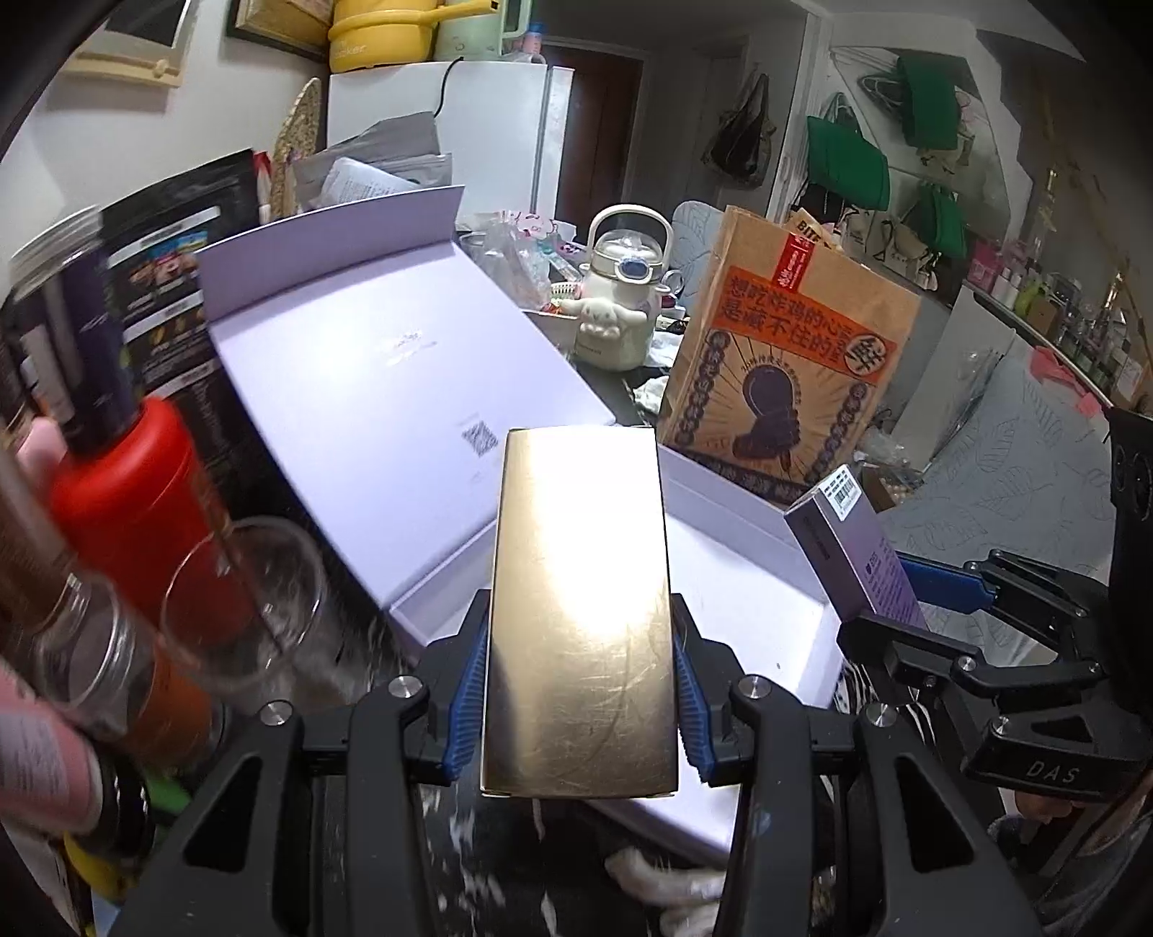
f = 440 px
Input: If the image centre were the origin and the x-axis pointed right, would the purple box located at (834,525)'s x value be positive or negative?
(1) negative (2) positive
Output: (2) positive
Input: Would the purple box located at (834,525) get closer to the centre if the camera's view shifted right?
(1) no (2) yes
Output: (2) yes
